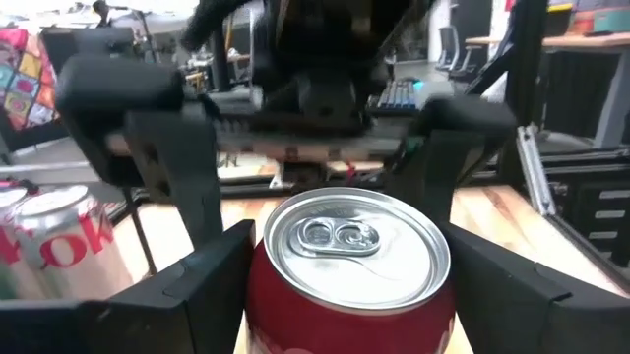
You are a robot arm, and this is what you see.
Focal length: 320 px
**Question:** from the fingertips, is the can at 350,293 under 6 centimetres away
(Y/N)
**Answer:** Y

